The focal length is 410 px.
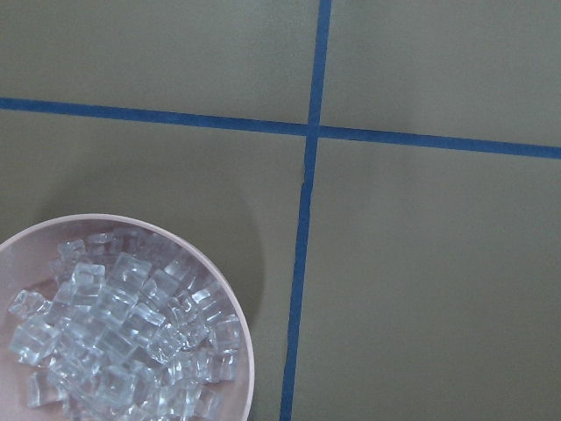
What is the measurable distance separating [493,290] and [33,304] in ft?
1.23

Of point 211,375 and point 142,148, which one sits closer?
point 211,375

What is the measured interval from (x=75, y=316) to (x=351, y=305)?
221mm

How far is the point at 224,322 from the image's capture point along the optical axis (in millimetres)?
301

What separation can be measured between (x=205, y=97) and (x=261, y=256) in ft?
0.47

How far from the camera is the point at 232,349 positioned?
0.992 feet

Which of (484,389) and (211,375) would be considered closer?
(211,375)

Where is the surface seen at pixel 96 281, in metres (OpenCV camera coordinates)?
(-0.137, 0.053, 0.302)

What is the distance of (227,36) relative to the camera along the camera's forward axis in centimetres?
34.5

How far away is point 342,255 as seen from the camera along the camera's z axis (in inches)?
13.89

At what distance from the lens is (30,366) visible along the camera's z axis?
0.31 m

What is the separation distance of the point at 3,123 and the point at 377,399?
40.5 cm

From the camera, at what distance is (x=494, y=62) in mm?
345

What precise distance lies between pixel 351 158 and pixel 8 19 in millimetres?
317

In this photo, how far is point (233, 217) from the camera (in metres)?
0.35

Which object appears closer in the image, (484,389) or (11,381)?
(11,381)

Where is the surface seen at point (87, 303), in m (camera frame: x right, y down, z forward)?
(-0.144, 0.070, 0.299)

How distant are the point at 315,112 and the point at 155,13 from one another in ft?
0.52

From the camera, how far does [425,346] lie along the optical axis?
356 millimetres

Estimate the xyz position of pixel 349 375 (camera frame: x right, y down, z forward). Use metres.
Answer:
(0.060, 0.147, 0.357)

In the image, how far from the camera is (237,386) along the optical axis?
0.29 metres
